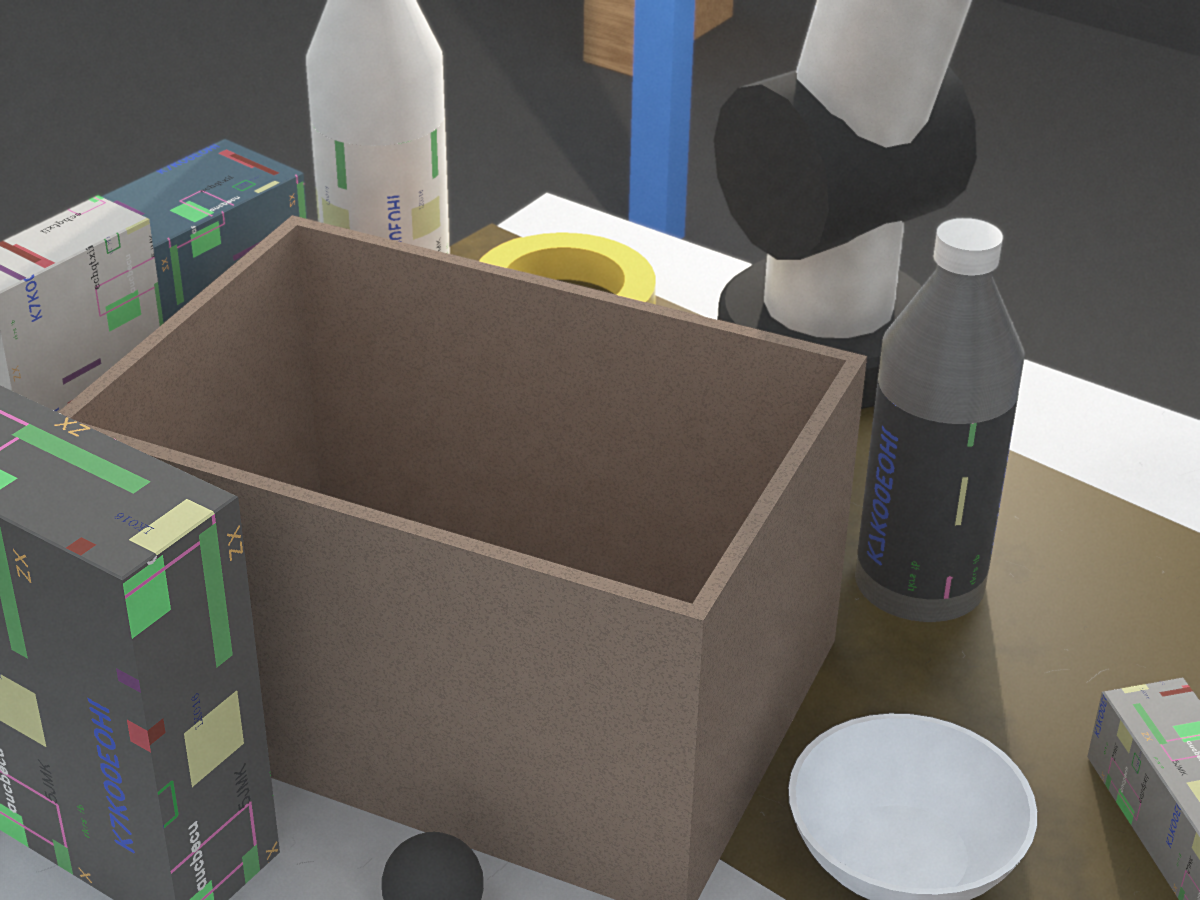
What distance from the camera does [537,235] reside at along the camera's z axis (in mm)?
1257

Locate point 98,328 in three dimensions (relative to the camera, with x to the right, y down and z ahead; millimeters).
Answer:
(-242, -59, 942)

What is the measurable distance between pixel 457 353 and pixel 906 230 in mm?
1918

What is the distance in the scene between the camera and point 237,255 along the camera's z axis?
1002mm

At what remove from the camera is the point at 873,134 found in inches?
41.62

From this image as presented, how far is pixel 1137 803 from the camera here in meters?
0.871

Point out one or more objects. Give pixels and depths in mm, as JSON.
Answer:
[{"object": "bowl", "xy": [911, 808], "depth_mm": 882}]

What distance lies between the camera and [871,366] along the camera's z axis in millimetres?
1125

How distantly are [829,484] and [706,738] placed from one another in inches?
5.87

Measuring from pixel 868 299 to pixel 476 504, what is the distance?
272mm

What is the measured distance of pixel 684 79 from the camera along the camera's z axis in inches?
102.79

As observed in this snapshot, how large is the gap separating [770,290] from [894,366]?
0.243 metres

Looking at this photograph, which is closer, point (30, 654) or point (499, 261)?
point (30, 654)

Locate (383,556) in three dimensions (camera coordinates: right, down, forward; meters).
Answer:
(-0.087, 0.043, 0.785)

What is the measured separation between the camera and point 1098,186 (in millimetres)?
2917

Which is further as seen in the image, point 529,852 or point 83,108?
point 83,108

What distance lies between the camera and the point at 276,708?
86.7 cm

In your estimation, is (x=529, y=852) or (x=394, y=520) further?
(x=529, y=852)
